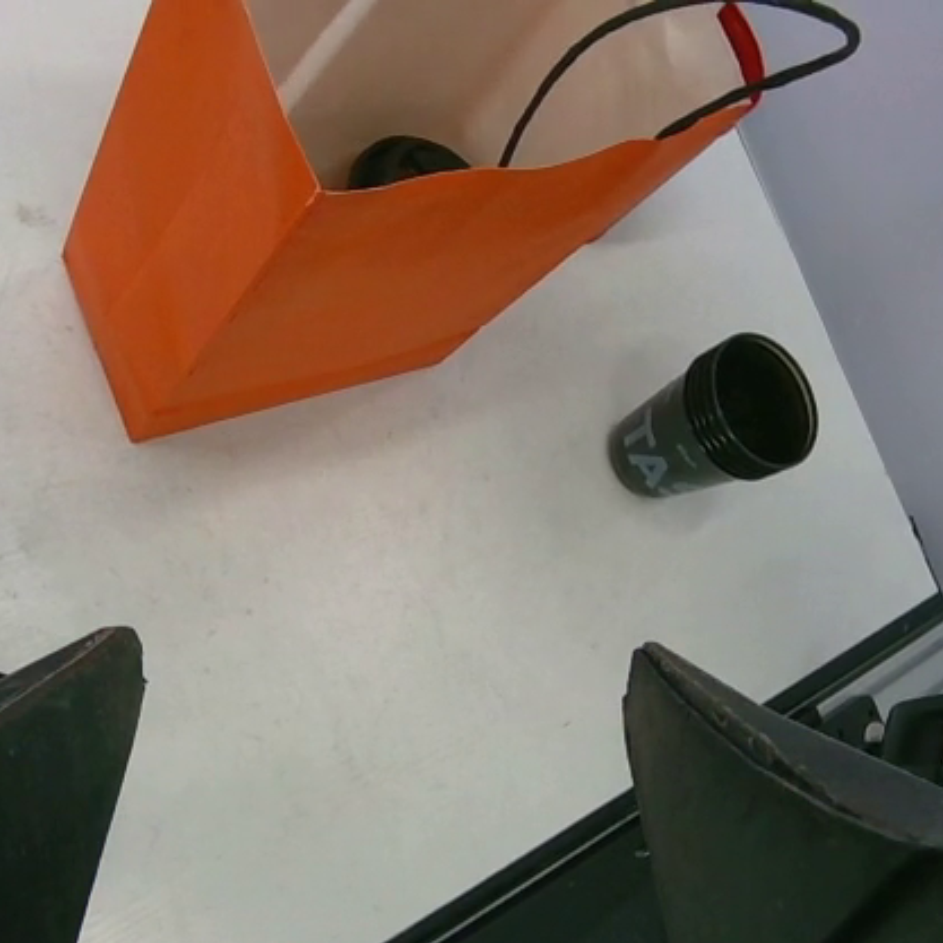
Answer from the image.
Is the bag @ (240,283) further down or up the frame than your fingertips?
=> up
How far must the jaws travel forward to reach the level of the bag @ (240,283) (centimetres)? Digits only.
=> 18.5
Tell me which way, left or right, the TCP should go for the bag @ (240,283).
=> left
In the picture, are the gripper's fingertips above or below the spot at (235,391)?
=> below
